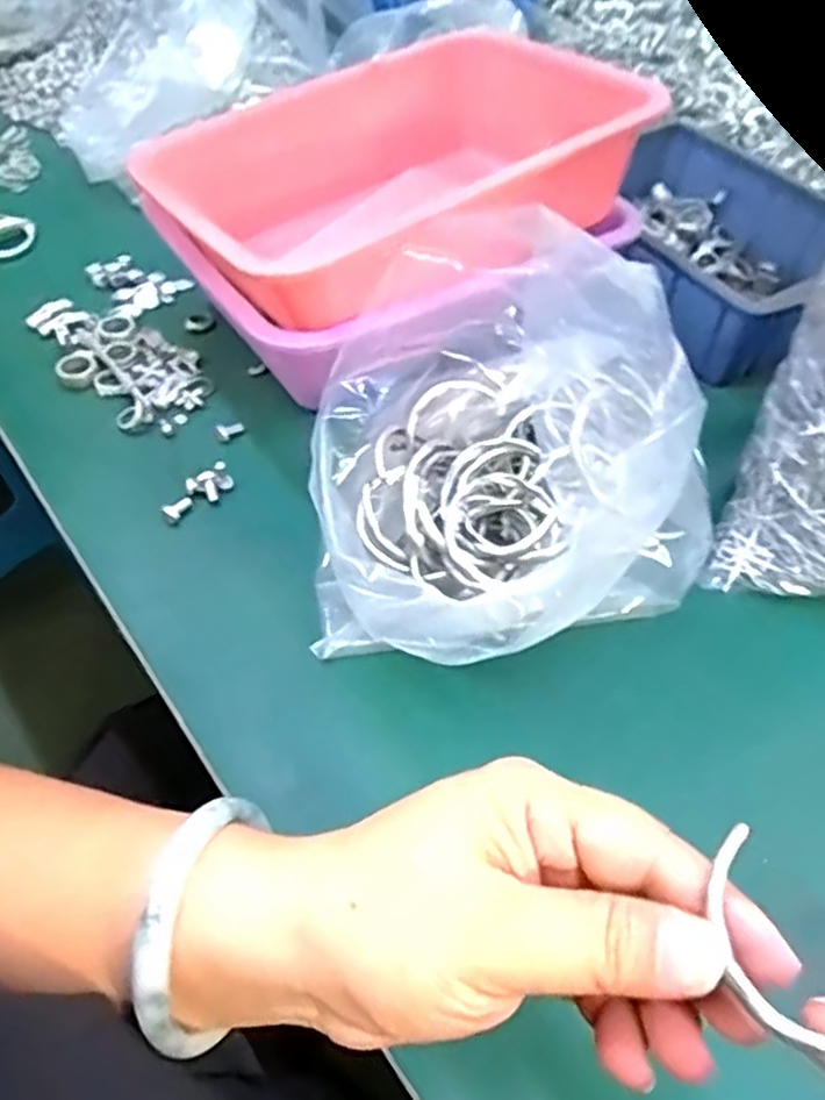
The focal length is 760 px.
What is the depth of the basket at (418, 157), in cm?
52.6
